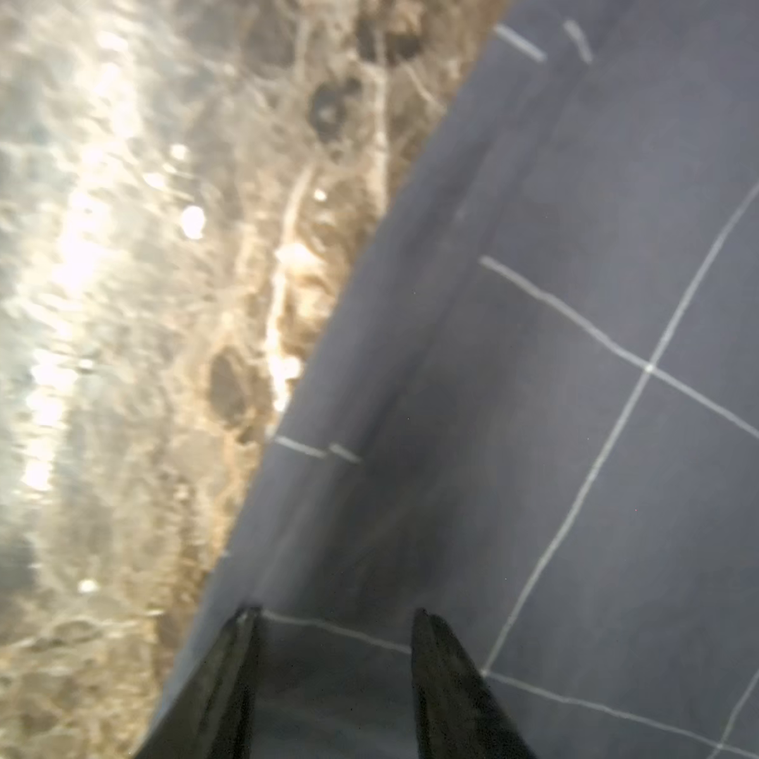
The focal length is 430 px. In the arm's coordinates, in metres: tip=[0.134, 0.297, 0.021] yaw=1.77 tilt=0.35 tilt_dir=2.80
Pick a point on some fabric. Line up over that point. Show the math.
Fabric: at (607, 446)
Where the gripper would land: (327, 612)
Gap right in the picture ~ 0.072 m
Gap up in the picture ~ 0.034 m
Picture right, in the arm's axes = (cos(yaw), sin(yaw)) = (cos(1.77), sin(1.77)) = (-0.198, 0.980)
Picture up, in the arm's axes = (-sin(yaw), cos(yaw)) = (-0.980, -0.198)
Move = gap right * picture right + gap up * picture up = 0.072 * (-0.198, 0.980) + 0.034 * (-0.980, -0.198) = (-0.048, 0.064) m
Target = tip + move = (0.134, 0.297) + (-0.048, 0.064) = (0.086, 0.361) m
Distance to move = sqrt((-0.048)**2 + 0.064**2) = 0.080 m
Lined up before moving (within 0.02 m)? 0.080 >= 0.02, so no
